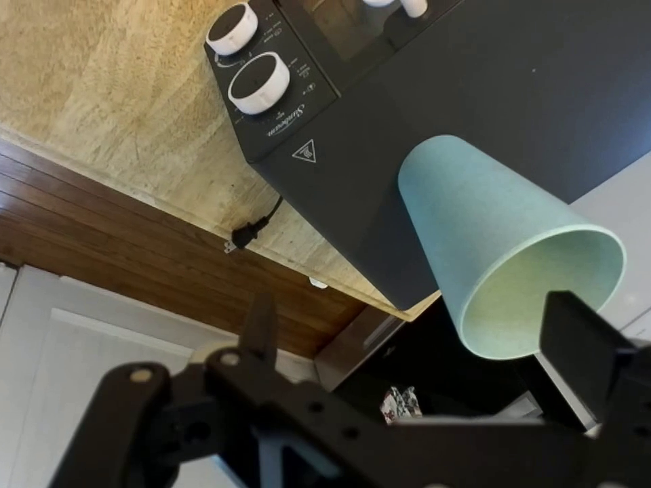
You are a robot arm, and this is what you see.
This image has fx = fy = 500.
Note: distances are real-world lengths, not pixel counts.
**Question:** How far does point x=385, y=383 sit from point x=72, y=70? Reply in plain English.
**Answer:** The vector from point x=72, y=70 to point x=385, y=383 has a length of 72.4 inches.

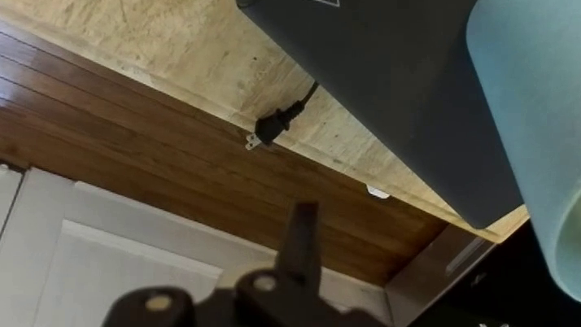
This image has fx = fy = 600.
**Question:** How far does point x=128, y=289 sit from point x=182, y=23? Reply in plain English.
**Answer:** The vector from point x=182, y=23 to point x=128, y=289 has a length of 51.7 inches.

